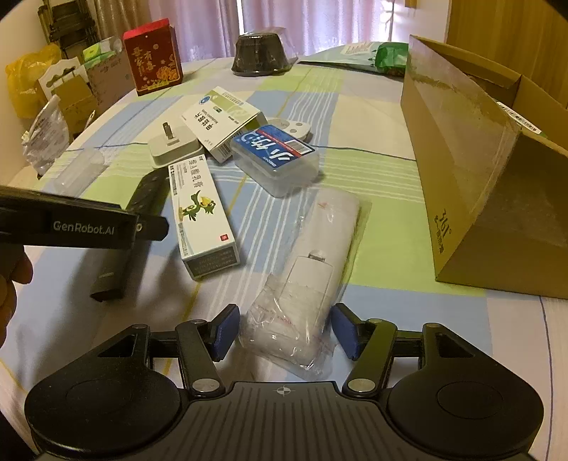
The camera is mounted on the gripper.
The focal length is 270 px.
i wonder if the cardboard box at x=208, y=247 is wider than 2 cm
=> Yep.
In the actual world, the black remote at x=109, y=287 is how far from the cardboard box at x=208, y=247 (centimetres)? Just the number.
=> 8.2
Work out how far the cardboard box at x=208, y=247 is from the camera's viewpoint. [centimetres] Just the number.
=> 17.2
